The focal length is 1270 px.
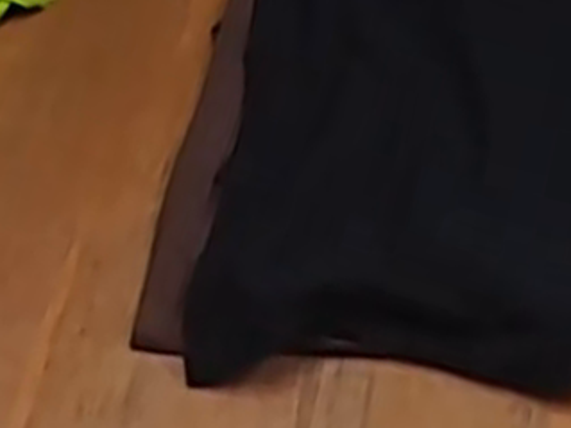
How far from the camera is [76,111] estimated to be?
3.444 ft

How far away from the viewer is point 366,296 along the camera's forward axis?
861 mm

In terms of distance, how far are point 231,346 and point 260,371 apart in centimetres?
2.6

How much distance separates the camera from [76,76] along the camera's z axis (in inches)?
42.32

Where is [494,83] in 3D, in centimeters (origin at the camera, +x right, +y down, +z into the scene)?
(17.6, -11.0, 105.5)

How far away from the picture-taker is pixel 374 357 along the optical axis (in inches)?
34.24

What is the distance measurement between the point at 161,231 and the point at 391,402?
0.220m

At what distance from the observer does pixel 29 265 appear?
0.941 meters

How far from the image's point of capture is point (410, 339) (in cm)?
86.0

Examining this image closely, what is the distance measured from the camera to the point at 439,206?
0.943 metres

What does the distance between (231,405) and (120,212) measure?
191 mm

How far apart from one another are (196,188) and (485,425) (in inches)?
11.63

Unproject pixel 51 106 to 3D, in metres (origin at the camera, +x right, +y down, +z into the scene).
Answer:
(-0.188, -0.087, 1.049)

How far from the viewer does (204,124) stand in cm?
104.0

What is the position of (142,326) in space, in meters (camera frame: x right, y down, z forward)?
(-0.098, 0.078, 0.900)

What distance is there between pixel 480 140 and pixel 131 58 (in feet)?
1.011

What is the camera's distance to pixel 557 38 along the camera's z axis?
3.580 ft

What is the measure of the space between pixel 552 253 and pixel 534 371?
10.7cm
